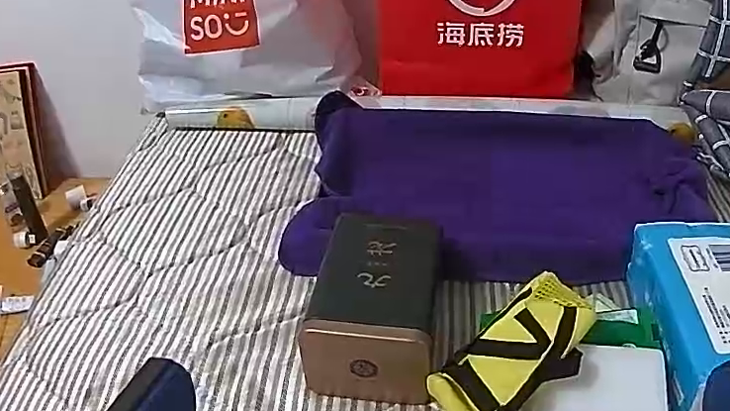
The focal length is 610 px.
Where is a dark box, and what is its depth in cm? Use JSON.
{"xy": [372, 303], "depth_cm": 36.7}
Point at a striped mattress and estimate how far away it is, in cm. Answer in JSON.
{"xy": [205, 256], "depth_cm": 48.8}
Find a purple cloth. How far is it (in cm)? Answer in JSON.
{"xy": [509, 186], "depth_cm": 57.9}
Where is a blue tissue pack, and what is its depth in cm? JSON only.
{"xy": [719, 320], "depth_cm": 36.5}
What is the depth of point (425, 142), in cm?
62.3
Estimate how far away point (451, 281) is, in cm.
47.7
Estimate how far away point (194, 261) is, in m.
0.483
